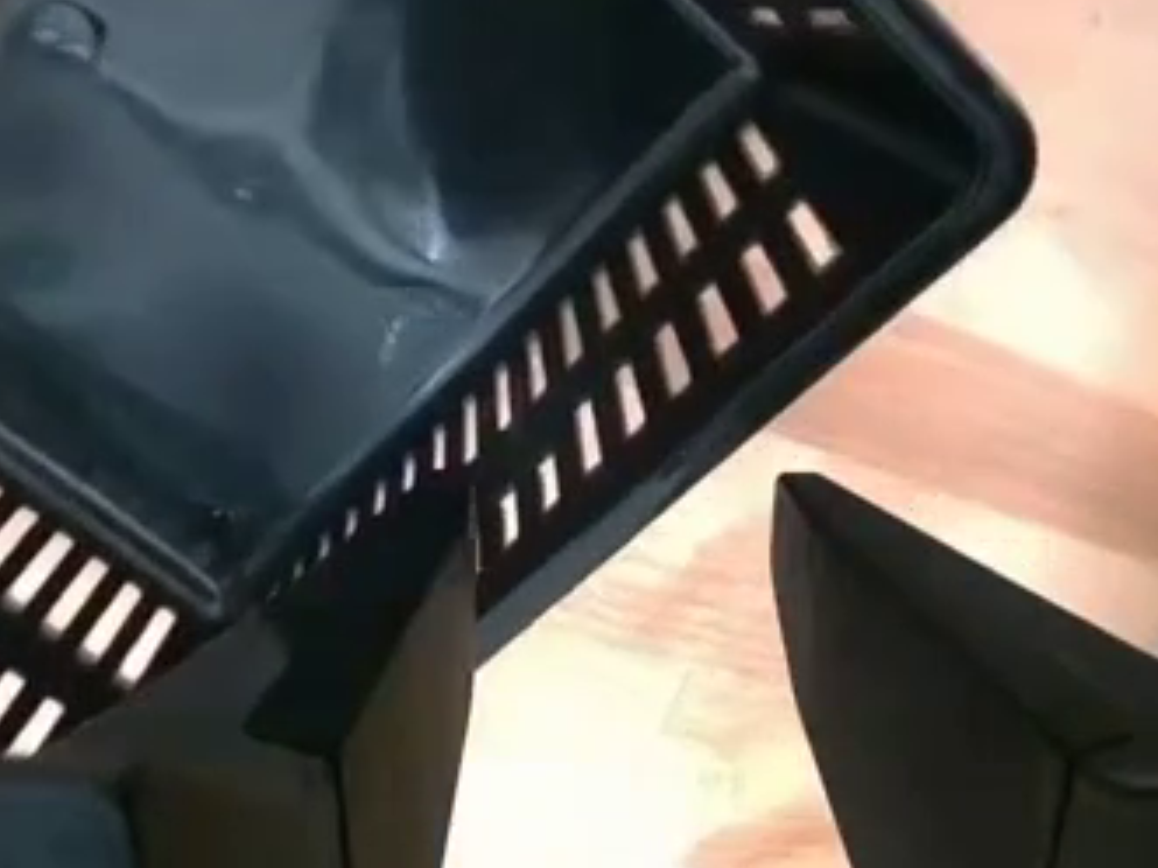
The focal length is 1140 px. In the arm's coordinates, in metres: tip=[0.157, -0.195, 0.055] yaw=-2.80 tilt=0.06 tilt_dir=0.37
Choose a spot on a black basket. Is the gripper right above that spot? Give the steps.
Black basket: pixel (243, 106)
Going straight down, the gripper lands at: (628, 443)
Gap right in the image ≈ -0.057 m
Gap up in the image ≈ 0.030 m
Image right, in the arm's axes = (cos(yaw), sin(yaw)) = (cos(-2.80), sin(-2.80)) = (-0.942, -0.335)
Image up, in the arm's axes = (-sin(yaw), cos(yaw)) = (0.335, -0.942)
Move = gap right * image right + gap up * image up = -0.057 * (-0.942, -0.335) + 0.030 * (0.335, -0.942) = (0.064, -0.009) m
Goal = tip + move = (0.157, -0.195) + (0.064, -0.009) = (0.221, -0.204) m
Length of the move = sqrt(0.064^2 + (-0.009)^2) = 0.065 m
Lined up (within 0.02 m)? 0.065 >= 0.02, so no
